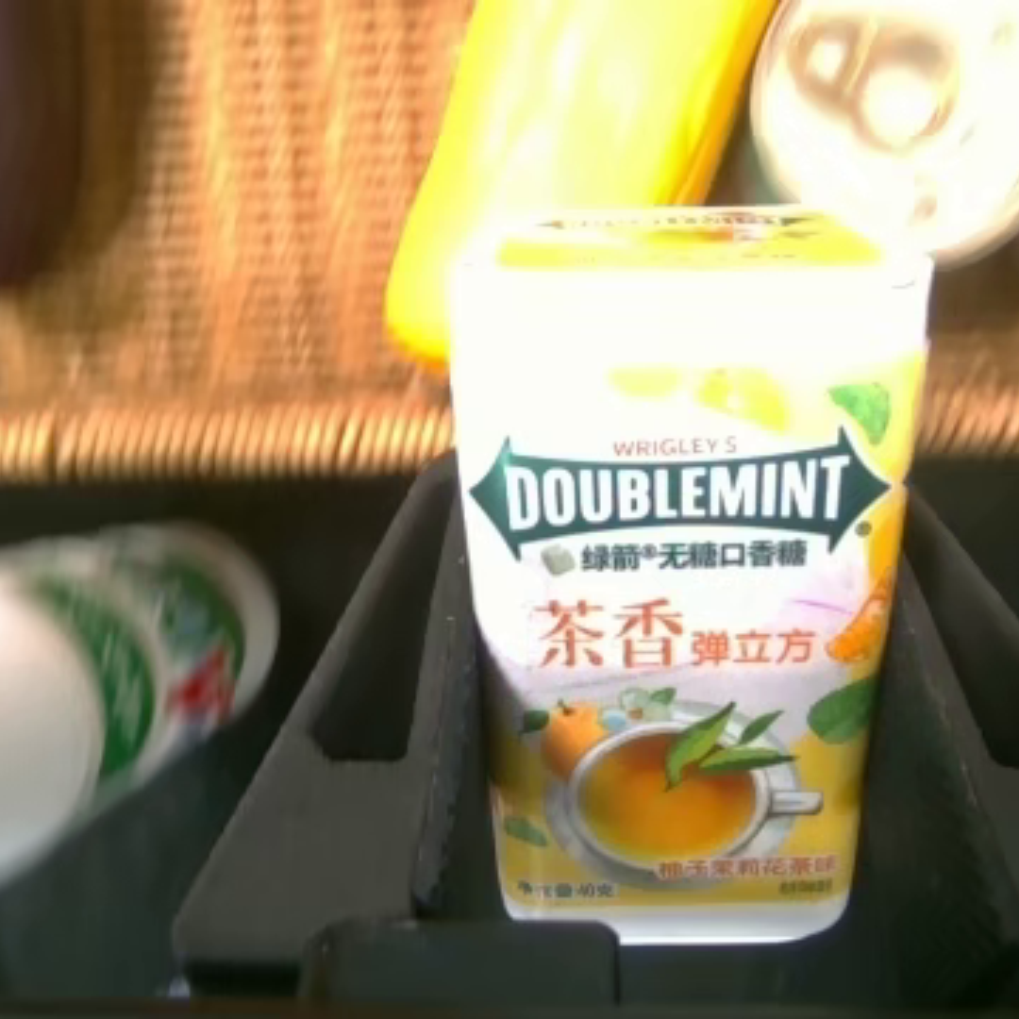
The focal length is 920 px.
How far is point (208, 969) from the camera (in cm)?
6.1
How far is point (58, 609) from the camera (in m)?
0.160
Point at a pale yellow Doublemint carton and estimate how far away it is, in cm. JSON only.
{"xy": [689, 341], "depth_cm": 7.6}
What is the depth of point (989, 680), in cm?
8.7
